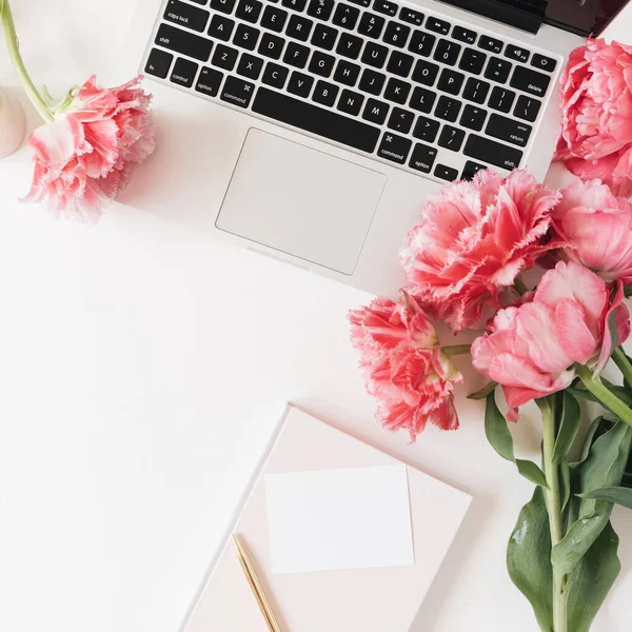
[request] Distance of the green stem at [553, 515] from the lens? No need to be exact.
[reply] 29 in.
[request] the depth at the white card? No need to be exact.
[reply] 30 in.
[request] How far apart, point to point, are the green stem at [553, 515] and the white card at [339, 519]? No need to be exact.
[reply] 6 in.
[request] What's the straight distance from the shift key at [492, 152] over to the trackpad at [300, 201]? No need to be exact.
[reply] 6 in.
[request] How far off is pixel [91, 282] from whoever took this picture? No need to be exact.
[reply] 31 in.
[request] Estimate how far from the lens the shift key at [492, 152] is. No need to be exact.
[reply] 29 in.
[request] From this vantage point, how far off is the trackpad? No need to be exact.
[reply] 29 in.
